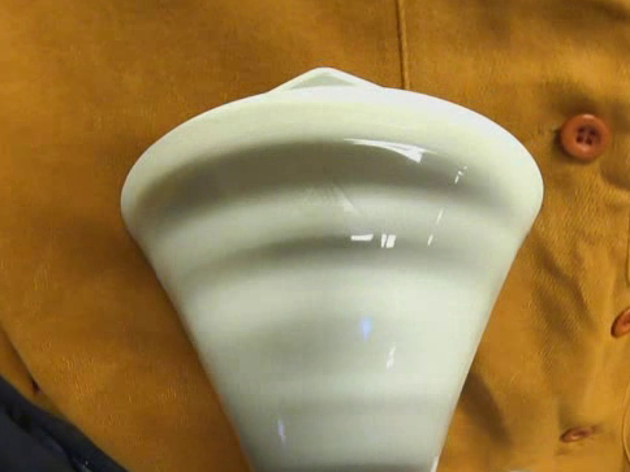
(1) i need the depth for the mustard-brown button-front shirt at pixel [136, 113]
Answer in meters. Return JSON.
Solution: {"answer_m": 0.099}
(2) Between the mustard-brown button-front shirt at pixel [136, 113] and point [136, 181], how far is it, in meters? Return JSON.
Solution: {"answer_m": 0.021}
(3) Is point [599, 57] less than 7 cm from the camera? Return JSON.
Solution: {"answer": false}
